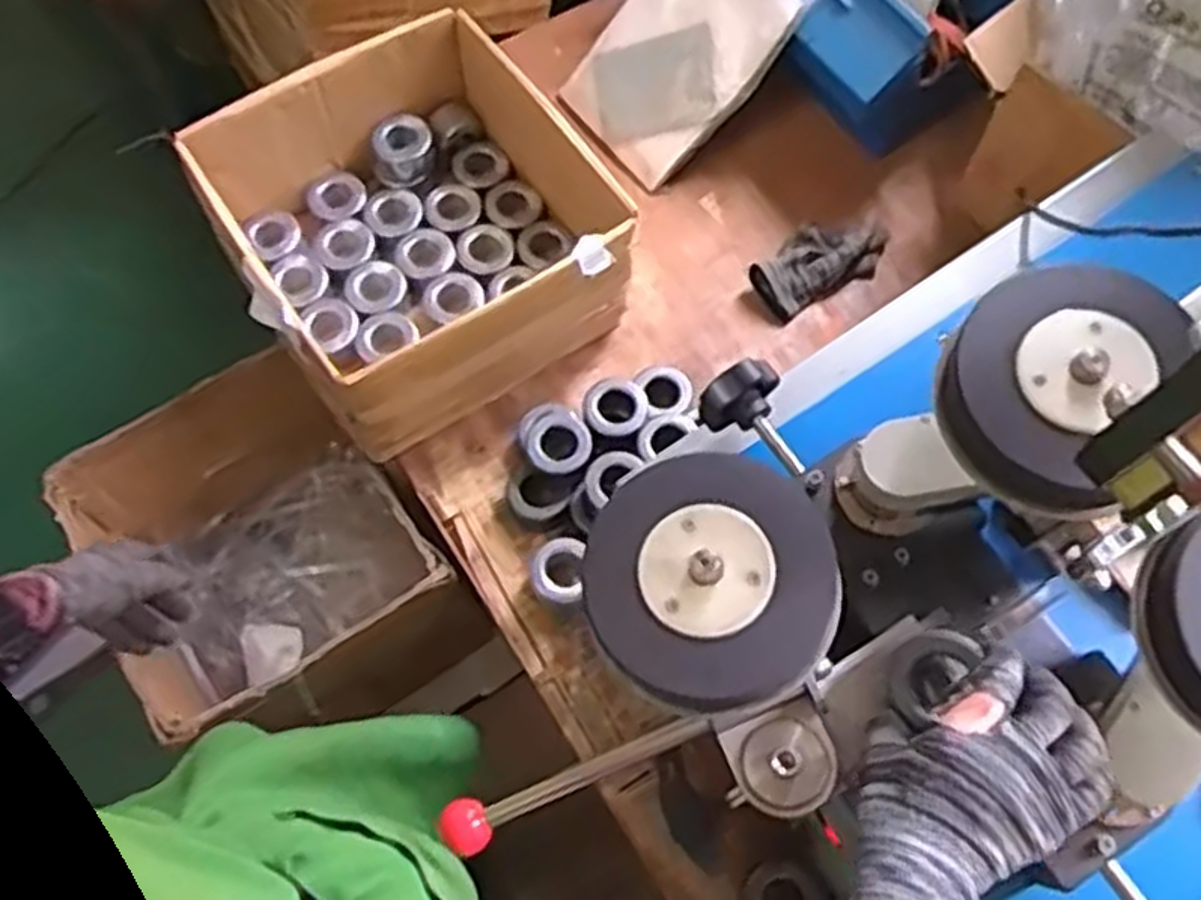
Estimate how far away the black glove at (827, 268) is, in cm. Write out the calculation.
Opposite edges: (758, 297), (885, 229)
True size ~ 15.6 cm
Apparent size = sqrt((885 - 758)**2 + (297 - 229)**2) = 144 px
Focal length ~ 980 px
Distance = focal length * true size / apparent size = 980 * 15.6 / 144 = 106.2 cm
